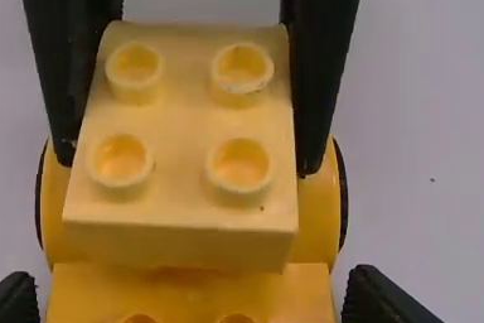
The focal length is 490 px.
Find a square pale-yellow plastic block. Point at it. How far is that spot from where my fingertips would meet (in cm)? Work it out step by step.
Where the fingertips would meet: pixel (191, 297), depth ≈ 9.5 cm
Square pale-yellow plastic block: pixel (182, 182), depth ≈ 7.4 cm
Forward = object depth - fingertip depth = 7.4 - 9.5 = -2.1 cm
Right of the fingertips ≈ -0.1 cm
Down from the fingertips ≈ -2.5 cm
Straight-line distance = √(forward² + right² + down²) = √((-2.1)² + (-0.1)² + (-2.5)²) = 3.3 cm
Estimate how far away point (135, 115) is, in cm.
8.1
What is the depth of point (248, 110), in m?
0.080
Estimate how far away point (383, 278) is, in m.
0.083
